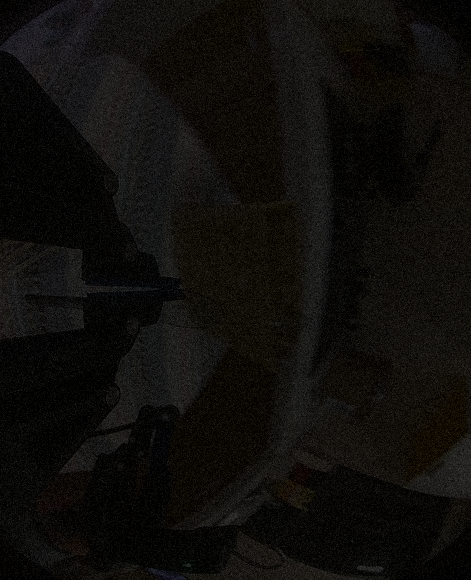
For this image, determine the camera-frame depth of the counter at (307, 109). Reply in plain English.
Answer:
Somewhere near 245mm.
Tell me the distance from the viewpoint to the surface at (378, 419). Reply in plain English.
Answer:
It's about 911mm away.
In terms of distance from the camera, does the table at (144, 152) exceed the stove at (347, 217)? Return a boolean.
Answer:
False
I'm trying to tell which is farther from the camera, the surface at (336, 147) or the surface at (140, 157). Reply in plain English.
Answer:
The surface at (336, 147) is the farther one.
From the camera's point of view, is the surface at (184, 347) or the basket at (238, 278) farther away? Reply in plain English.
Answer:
The surface at (184, 347) is more distant.
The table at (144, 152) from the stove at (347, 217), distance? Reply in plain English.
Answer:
They're about 383mm apart.
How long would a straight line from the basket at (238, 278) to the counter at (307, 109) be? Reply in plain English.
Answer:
Estimated: 292mm.
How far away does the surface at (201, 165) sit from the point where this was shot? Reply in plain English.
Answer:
Roughly 277mm from the viewpoint.
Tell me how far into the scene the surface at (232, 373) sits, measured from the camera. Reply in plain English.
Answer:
Depth: 674mm.
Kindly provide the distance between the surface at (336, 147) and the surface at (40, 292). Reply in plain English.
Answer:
Estimated: 530mm.
